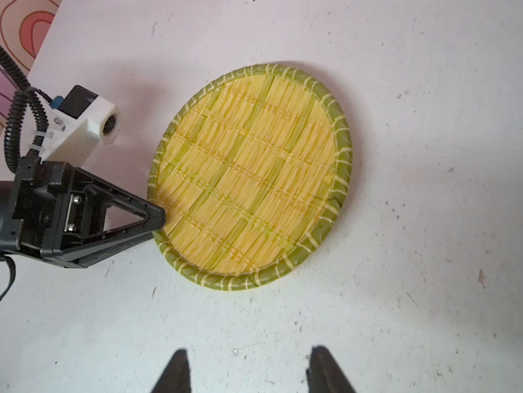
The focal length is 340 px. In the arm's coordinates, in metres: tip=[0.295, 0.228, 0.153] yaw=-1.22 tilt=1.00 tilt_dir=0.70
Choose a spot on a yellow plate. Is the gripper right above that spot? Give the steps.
Yellow plate: at (248, 182)
Spot straight below the gripper: (364, 360)
Gap right in the picture ≈ -0.076 m
Gap up in the picture ≈ 0.124 m
Picture right, in the arm's axes = (cos(yaw), sin(yaw)) = (cos(-1.22), sin(-1.22)) = (0.344, -0.939)
Picture up, in the arm's axes = (-sin(yaw), cos(yaw)) = (0.939, 0.344)
Move = gap right × picture right + gap up × picture up = -0.076 × (0.344, -0.939) + 0.124 × (0.939, 0.344) = (0.090, 0.114) m
Goal = tip + move = (0.295, 0.228) + (0.090, 0.114) = (0.385, 0.342) m
Distance to move = √(0.090² + 0.114²) = 0.145 m
Lined up (within 0.02 m)? 0.145 ≥ 0.02, so no
